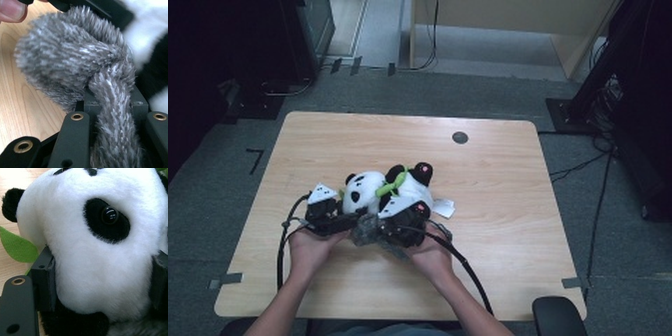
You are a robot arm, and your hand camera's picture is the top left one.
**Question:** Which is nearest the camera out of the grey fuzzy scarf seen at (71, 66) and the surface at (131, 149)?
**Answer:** surface at (131, 149)

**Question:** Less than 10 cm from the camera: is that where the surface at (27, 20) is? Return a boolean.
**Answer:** false

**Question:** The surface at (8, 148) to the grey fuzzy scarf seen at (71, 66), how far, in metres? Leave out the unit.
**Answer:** 0.048

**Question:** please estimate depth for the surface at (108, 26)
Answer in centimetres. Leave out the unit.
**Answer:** 8.1

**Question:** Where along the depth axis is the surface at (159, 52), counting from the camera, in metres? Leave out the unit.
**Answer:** 0.091

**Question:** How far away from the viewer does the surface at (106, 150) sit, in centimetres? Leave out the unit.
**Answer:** 6.5

